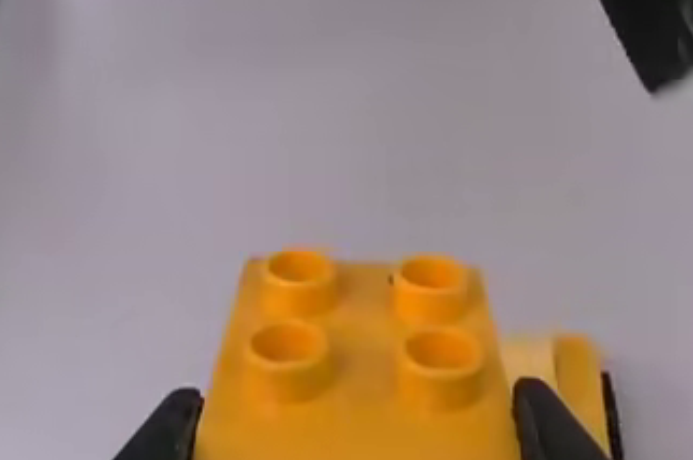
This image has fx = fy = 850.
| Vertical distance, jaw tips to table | 16.9 centimeters |
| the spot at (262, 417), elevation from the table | 18.8 centimeters |
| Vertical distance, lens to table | 26.3 centimeters |
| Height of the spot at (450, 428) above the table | 18.2 centimeters |
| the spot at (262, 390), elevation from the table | 18.7 centimeters |
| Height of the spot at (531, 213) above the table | 0.0 centimeters |
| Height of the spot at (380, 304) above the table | 17.3 centimeters |
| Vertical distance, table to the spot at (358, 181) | 0.0 centimeters |
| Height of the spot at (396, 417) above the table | 18.3 centimeters |
